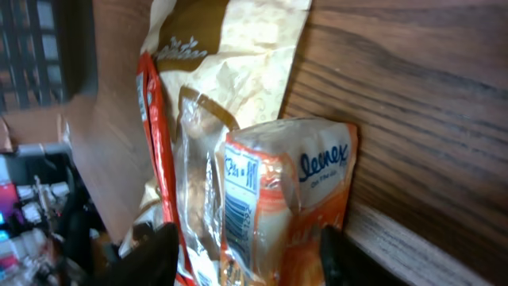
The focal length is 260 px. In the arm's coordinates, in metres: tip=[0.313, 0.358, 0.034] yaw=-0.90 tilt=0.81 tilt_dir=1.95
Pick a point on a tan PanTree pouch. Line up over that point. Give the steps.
Tan PanTree pouch: at (221, 43)
Where the gripper would land: (251, 236)
Gap right in the picture ≈ -0.046 m
Gap up in the picture ≈ 0.075 m
Picture right, in the arm's axes = (cos(yaw), sin(yaw)) = (cos(-0.90), sin(-0.90)) = (0.622, -0.783)
Picture up, in the arm's axes = (-sin(yaw), cos(yaw)) = (0.783, 0.622)
Move = gap right × picture right + gap up × picture up = -0.046 × (0.622, -0.783) + 0.075 × (0.783, 0.622) = (0.030, 0.083) m
Goal = tip + move = (0.313, 0.358) + (0.030, 0.083) = (0.343, 0.441) m
Length of the move = √(0.030² + 0.083²) = 0.088 m
Lined up to begin with (within 0.02 m)? 0.088 ≥ 0.02, so no
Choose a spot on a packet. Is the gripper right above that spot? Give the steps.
Packet: at (290, 156)
Where the gripper would land: (251, 236)
Gap right in the picture ≈ 0.017 m
Gap up in the picture ≈ 0.035 m
Picture right, in the arm's axes = (cos(yaw), sin(yaw)) = (cos(-0.90), sin(-0.90)) = (0.622, -0.783)
Picture up, in the arm's axes = (-sin(yaw), cos(yaw)) = (0.783, 0.622)
Move = gap right × picture right + gap up × picture up = 0.017 × (0.622, -0.783) + 0.035 × (0.783, 0.622) = (0.038, 0.008) m
Goal = tip + move = (0.313, 0.358) + (0.038, 0.008) = (0.351, 0.366) m
Length of the move = √(0.038² + 0.008²) = 0.039 m
Lined up (within 0.02 m)? 0.039 ≥ 0.02, so no
